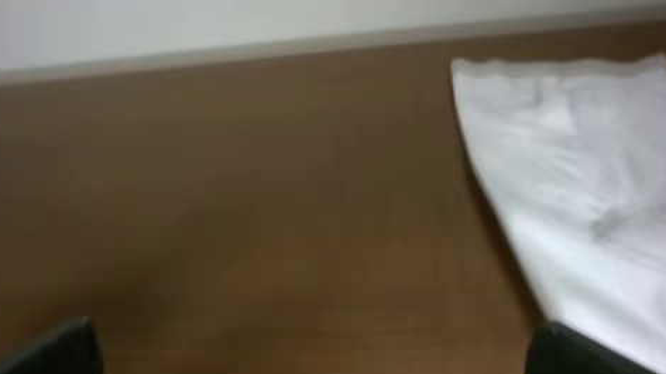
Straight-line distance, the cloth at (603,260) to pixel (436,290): 11.3 cm.
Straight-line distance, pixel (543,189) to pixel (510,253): 6.7 cm.
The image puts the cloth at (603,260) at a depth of 31.5 cm.
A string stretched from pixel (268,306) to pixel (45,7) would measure 50.0 cm.
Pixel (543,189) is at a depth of 36.3 cm.
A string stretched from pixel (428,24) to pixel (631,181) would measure 31.4 cm.
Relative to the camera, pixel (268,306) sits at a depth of 31.8 cm.
